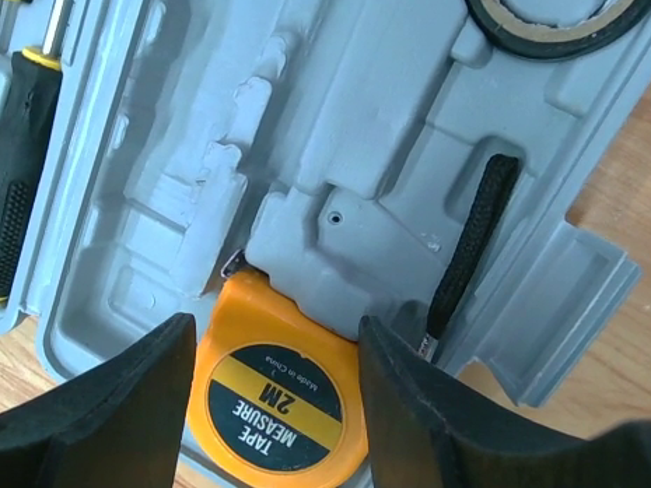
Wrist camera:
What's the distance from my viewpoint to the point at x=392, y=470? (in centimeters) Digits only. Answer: 9.7
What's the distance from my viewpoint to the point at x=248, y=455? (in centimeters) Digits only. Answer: 16.0
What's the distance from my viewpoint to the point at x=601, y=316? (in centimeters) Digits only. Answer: 11.7
